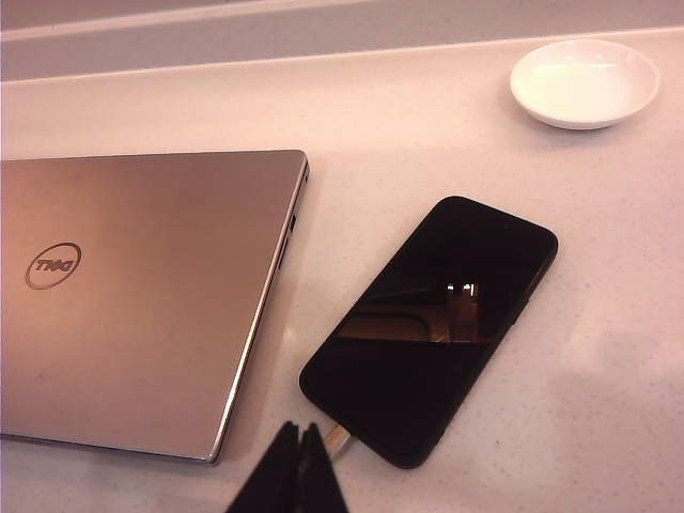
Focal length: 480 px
Q: How wide must the gripper open to fit around the phone?
A: Best guess: 80 mm.
Q: What's the distance to the silver Dell laptop from the camera position?
A: Somewhere near 328 mm.
Q: The small white dish or the phone: which one is nearer the camera?
A: The phone sits closer.
